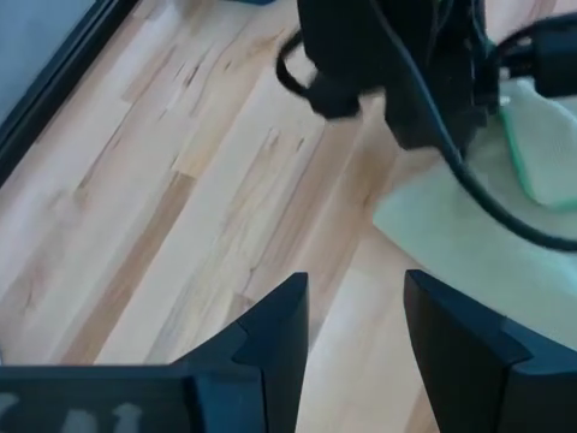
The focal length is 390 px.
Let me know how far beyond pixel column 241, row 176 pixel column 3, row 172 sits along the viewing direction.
That's about 0.073 metres.

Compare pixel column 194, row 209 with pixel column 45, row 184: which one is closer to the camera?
Pixel column 194, row 209.

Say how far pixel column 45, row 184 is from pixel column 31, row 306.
I'd say 0.135 metres.

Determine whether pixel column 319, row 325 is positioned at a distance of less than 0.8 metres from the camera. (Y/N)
Y

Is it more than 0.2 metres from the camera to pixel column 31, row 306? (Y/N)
Y

